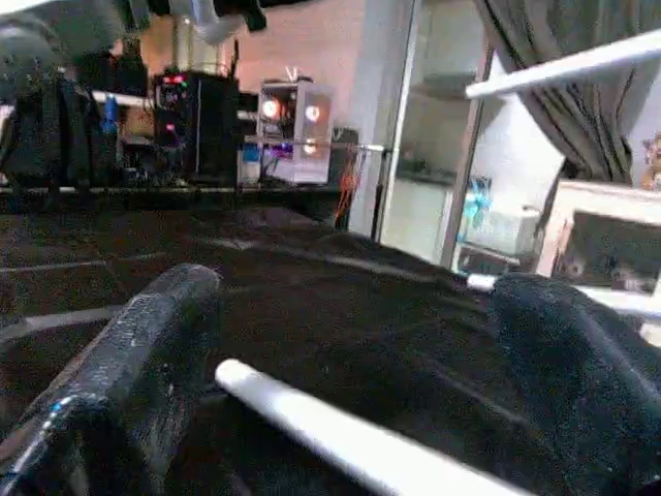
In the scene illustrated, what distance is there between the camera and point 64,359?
0.38 meters

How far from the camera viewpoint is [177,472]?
0.26m

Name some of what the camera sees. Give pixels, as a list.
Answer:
- leg [341,433]

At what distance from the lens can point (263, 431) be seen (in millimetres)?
303

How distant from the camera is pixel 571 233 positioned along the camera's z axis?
1.20m

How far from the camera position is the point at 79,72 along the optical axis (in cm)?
156.9

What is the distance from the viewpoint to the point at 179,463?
267 millimetres

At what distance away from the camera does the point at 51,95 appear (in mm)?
1114

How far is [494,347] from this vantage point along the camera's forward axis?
1.566 feet
